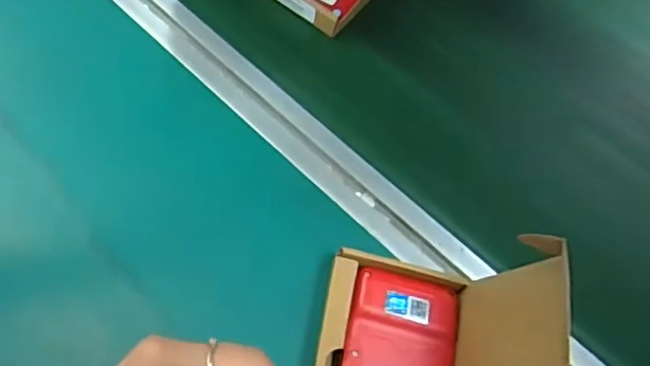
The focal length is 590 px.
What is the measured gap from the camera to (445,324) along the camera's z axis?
14.93 inches

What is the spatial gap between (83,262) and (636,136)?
460 mm

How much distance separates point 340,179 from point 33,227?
0.231m

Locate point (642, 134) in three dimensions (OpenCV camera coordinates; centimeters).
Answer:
(25.4, -4.4, 54.4)

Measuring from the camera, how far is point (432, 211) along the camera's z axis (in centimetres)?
43.8

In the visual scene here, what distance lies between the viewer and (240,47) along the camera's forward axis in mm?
466

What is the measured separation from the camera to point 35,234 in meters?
0.419

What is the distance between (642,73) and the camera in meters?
0.565

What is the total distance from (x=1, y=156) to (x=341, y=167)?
25.5 centimetres

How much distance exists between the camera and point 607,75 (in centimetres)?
57.2

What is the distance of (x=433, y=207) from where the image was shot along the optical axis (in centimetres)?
44.1

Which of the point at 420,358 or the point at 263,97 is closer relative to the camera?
the point at 420,358

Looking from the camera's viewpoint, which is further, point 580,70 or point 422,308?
point 580,70

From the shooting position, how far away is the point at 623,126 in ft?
1.821

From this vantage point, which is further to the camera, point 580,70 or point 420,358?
point 580,70

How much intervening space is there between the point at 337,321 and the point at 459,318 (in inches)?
2.88

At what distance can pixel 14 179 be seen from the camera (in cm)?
41.7

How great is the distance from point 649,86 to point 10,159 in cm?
53.0

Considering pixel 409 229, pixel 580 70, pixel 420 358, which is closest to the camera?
pixel 420 358

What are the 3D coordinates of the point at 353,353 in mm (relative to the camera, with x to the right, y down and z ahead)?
(12, 97, 365)

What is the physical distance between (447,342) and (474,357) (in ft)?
0.072

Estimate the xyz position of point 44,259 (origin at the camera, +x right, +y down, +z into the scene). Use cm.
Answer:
(-20.9, 5.8, 42.1)

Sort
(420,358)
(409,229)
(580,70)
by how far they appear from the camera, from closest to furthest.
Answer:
(420,358)
(409,229)
(580,70)
